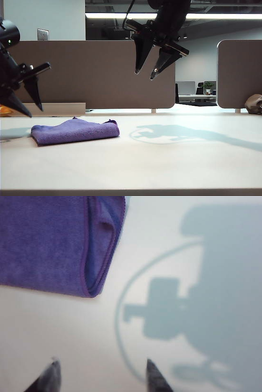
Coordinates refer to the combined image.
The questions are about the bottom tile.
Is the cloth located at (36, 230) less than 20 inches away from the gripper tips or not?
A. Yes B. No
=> A
